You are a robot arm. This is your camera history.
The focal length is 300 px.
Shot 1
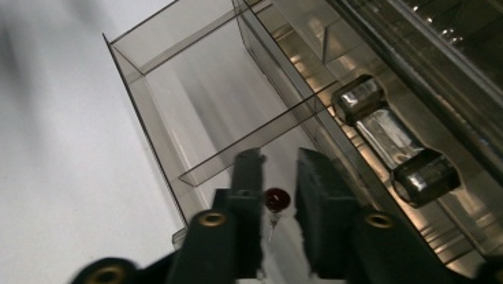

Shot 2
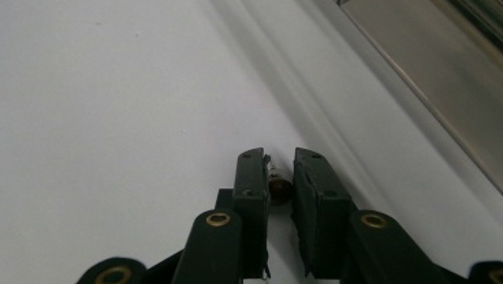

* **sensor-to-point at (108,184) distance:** 121 mm
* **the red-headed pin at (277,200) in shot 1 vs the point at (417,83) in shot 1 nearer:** the point at (417,83) in shot 1
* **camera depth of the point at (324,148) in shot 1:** 158 mm
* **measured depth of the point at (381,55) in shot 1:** 70 mm
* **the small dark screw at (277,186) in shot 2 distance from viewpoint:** 91 mm
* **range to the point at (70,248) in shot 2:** 115 mm
